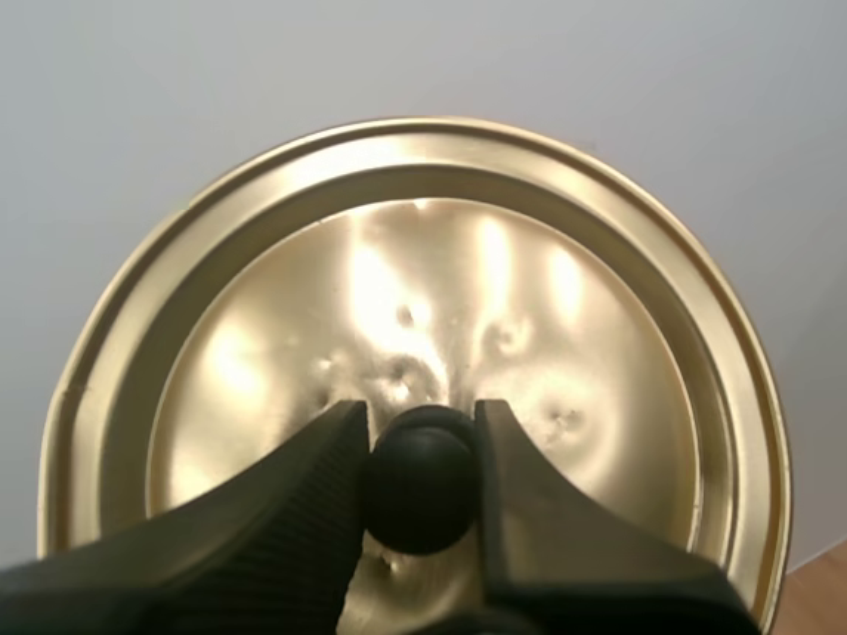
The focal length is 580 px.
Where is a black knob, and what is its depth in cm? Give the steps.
Pixel: (422, 476)
Opposite edges: (419, 408), (419, 554)
Span in the image = 554 − 408 = 146 px
Physical span ≈ 2.9 cm
Distance = focal length × physical span / span in the image = 580 × 2.9 / 146 = 11.5 cm
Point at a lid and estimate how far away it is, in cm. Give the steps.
Pixel: (454, 262)
Opposite edges: (91, 319), (773, 389)
Span in the image = √((773 − 91)² + (389 − 319)²) = 686 px
Physical span ≈ 16.0 cm
Distance = focal length × physical span / span in the image = 580 × 16.0 / 686 = 13.5 cm
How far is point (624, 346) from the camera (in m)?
0.147
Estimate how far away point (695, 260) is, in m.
0.139
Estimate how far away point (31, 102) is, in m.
0.290
